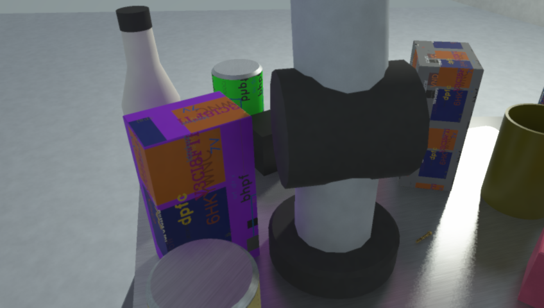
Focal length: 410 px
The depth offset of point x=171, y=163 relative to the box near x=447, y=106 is -13.3cm.
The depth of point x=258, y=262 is 41.7cm.
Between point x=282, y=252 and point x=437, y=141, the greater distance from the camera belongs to point x=437, y=141.
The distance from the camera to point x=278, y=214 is 42.6cm.
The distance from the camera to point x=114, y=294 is 137.4cm.
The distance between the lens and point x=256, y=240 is 41.1cm.
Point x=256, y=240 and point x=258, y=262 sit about 2.5cm from each other.
